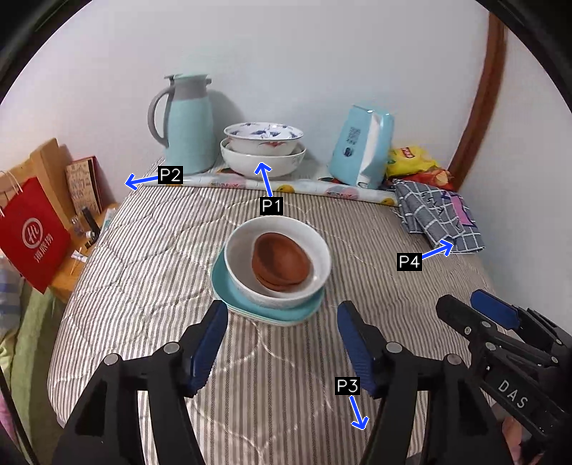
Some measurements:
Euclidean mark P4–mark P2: 98cm
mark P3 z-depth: 18cm
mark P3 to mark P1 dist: 46cm
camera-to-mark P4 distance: 42cm
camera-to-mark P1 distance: 41cm
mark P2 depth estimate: 60cm
